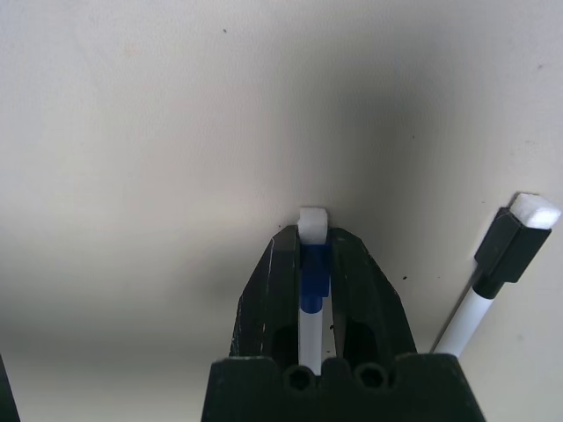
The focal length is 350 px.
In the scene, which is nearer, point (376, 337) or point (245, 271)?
point (376, 337)

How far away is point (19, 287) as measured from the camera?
13.4 cm

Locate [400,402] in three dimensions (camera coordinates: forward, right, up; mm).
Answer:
(56, 20, -31)

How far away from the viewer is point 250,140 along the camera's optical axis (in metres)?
0.103

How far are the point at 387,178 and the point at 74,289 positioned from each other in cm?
12.4

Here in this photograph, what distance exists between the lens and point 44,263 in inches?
5.03

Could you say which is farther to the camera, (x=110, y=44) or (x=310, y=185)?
(x=310, y=185)

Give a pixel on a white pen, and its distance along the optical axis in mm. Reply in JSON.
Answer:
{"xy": [310, 221], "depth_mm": 113}

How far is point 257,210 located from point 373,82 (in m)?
0.052

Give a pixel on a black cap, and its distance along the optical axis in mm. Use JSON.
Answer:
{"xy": [503, 262], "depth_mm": 113}

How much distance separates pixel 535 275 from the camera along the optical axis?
128 millimetres

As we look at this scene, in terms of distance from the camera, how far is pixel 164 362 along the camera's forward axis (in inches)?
6.15

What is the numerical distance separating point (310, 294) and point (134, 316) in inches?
2.91

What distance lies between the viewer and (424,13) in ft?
0.281

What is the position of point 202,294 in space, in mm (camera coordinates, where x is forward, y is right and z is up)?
(135, -29, -32)

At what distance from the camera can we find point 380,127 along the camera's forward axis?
0.100 meters

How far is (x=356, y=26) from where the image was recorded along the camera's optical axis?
8.7 centimetres

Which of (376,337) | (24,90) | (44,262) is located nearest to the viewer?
(376,337)

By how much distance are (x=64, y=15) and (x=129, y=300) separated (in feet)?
0.323
